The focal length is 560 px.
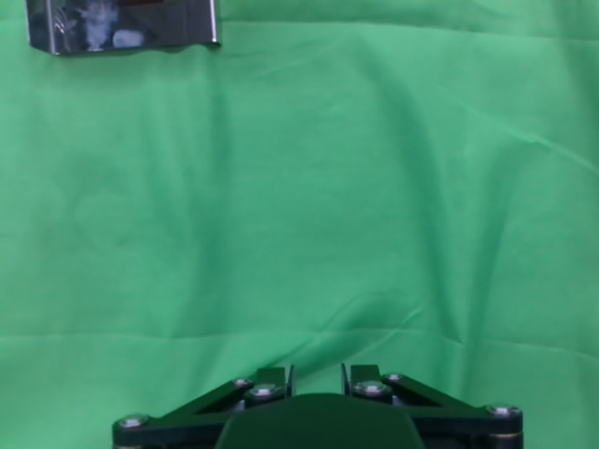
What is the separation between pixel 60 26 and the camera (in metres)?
0.322

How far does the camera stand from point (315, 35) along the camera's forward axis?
32.4 cm

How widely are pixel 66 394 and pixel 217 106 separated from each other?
0.626 ft

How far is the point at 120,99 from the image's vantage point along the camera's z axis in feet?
1.081

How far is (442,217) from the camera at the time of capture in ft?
1.068

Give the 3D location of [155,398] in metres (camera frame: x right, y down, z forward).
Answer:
(-0.085, 0.102, 0.339)

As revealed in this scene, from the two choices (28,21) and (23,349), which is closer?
(28,21)

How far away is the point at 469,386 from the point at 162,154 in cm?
22.6

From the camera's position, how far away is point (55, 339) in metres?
0.340

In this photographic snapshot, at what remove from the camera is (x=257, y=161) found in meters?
0.330

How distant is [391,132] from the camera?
1.069 feet

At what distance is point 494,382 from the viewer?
332mm

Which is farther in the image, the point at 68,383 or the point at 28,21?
the point at 68,383

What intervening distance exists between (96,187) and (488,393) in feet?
0.853

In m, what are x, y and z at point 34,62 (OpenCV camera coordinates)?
(-0.151, -0.092, 0.330)

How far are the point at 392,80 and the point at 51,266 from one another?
0.739 feet

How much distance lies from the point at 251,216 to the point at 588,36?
0.220 metres

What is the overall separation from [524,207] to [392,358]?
4.66 inches

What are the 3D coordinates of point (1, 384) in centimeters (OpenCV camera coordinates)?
(-17.4, 9.4, 34.2)

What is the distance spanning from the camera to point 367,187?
0.328 meters
